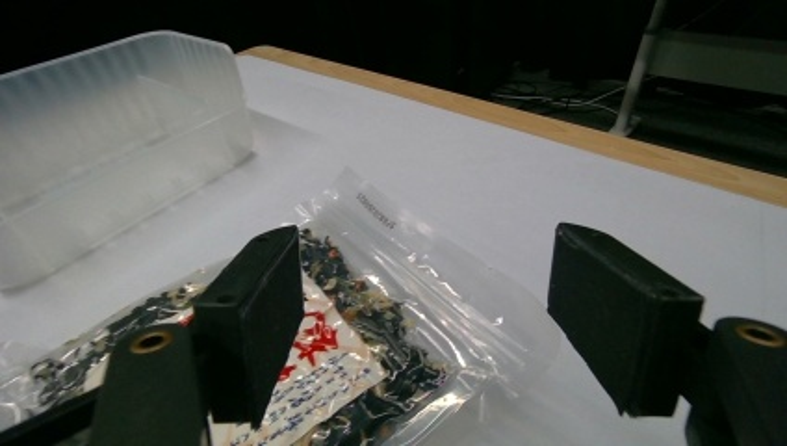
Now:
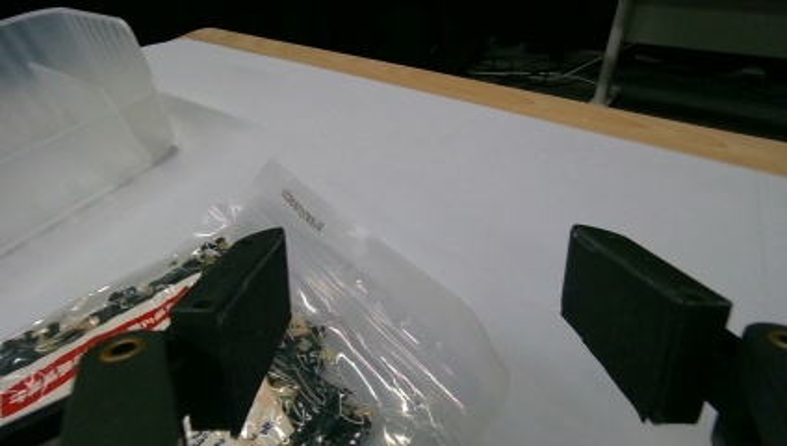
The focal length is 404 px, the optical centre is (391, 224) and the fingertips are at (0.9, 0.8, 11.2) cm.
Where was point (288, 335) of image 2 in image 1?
[374, 308]
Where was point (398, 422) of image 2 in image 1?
[469, 373]
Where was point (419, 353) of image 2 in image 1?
[484, 325]
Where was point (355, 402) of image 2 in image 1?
[433, 358]
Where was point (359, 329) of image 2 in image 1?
[431, 306]
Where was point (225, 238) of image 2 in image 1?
[310, 231]
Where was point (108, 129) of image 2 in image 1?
[207, 136]
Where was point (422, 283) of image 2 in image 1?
[482, 273]
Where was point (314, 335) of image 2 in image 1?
[396, 308]
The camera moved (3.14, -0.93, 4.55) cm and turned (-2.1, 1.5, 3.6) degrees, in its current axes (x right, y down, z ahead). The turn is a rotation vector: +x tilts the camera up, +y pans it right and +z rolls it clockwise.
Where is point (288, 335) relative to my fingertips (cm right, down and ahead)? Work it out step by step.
Match in image 1: (374, 308)
Lens distortion: small
Without the rotation = (374, 308) rotated by (2.1, -1.5, -3.6) degrees = (368, 294)
Parallax in x = 368 - 288 = 80 px
Pixels from centre = 368 - 391 = -23 px
Depth = (focal length · move right - pixels from centre · move ahead) / parallax = (404 · 3.14 - (-23) · 4.55) / 80 = (1268.56 - (-104.65)) / 80 = 1373.21 / 80 = 17.2 cm
Right of the camera = (x - centre x) · depth / focal length = (288 - 391) · 17.2 / 404 = -4.4 cm
Down from the camera = (y - centre y) · depth / focal length = (335 - 224) · 17.2 / 404 = 4.7 cm
Offset = (right, down, depth) - fingertips = (-4.4, 4.7, 17.2) - (0.9, 0.8, 11.2) = (-5.3, 3.9, 6.0) cm
Between the fingers? no
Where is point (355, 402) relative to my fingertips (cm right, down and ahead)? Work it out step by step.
Match in image 1: (433, 358)
Lens distortion: small
Without the rotation = (433, 358) rotated by (2.1, -1.5, -3.6) degrees = (430, 339)
Parallax in x = 430 - 355 = 75 px
Pixels from centre = 430 - 391 = 39 px
Depth = (focal length · move right - pixels from centre · move ahead) / parallax = (404 · 3.14 - 39 · 4.55) / 75 = (1268.56 - 177.45) / 75 = 1091.11 / 75 = 14.5 cm
Right of the camera = (x - centre x) · depth / focal length = (355 - 391) · 14.5 / 404 = -1.3 cm
Down from the camera = (y - centre y) · depth / focal length = (402 - 224) · 14.5 / 404 = 6.4 cm
Offset = (right, down, depth) - fingertips = (-1.3, 6.4, 14.5) - (0.9, 0.8, 11.2) = (-2.2, 5.6, 3.3) cm
Between the fingers? no
